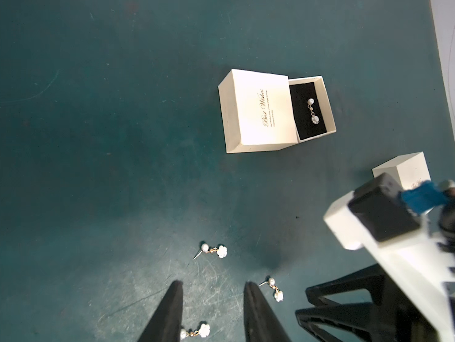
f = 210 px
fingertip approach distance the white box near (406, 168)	235 millimeters.
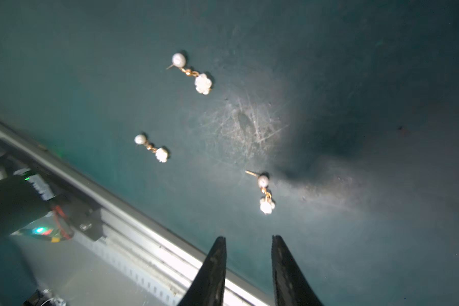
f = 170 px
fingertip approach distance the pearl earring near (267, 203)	39 millimeters.
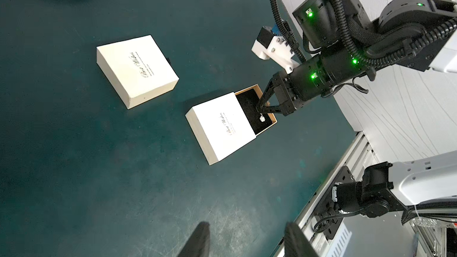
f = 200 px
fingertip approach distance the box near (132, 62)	222 millimeters.
